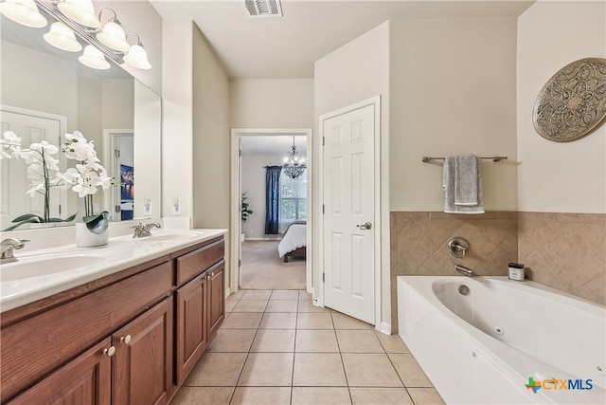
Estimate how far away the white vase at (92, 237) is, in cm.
119.8
